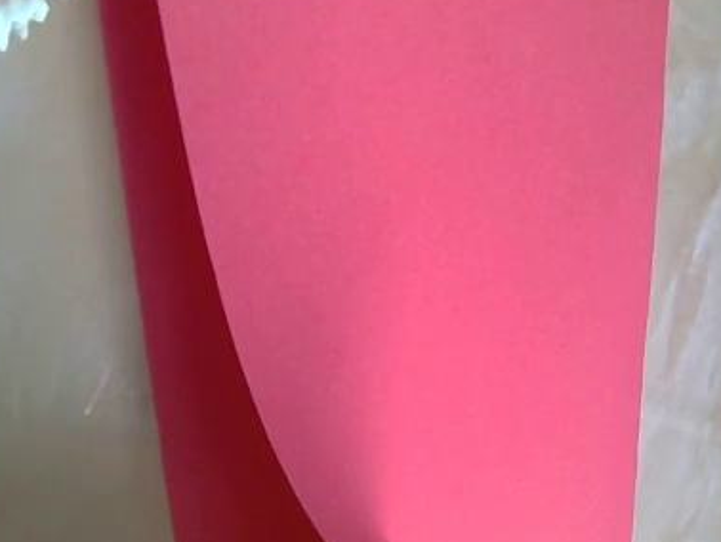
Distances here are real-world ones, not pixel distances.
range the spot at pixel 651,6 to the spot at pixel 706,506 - 13.0 centimeters
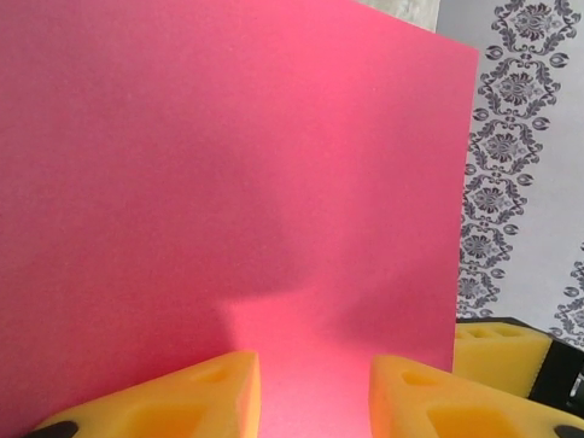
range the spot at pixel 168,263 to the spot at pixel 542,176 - 47.8 centimeters
